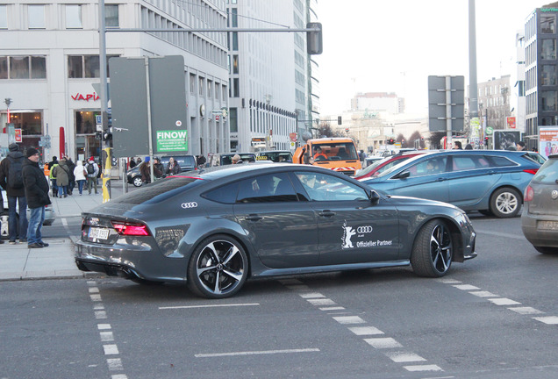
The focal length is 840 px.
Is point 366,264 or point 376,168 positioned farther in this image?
point 376,168

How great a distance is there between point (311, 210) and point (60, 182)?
1044 inches

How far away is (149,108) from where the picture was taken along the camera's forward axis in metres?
16.0

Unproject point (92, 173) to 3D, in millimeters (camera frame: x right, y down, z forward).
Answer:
(-8580, -747, 38469)

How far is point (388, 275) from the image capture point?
10.8 metres

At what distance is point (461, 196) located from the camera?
19.0 metres

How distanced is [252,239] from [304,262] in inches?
28.7

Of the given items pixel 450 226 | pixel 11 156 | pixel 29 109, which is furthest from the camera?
pixel 29 109

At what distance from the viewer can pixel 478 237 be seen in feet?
50.0

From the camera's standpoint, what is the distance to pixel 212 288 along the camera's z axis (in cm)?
908

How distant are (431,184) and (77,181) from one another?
22.3 meters

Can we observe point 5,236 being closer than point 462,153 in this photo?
Yes

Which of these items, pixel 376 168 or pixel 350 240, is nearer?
pixel 350 240

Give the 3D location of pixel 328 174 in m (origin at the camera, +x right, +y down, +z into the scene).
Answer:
(0.59, -0.18, 9.95)

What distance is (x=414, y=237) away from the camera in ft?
33.6

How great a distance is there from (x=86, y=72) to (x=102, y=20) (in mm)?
35406

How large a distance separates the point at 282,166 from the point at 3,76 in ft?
175

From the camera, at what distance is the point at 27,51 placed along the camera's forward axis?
58.5 meters

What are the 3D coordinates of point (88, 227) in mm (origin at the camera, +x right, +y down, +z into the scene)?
(-2142, 428, 9383)

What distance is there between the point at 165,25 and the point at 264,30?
43.3 m

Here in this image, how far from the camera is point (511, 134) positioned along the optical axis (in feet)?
214

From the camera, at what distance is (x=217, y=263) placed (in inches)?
357

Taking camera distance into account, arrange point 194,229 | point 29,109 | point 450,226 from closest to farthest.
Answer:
point 194,229 → point 450,226 → point 29,109
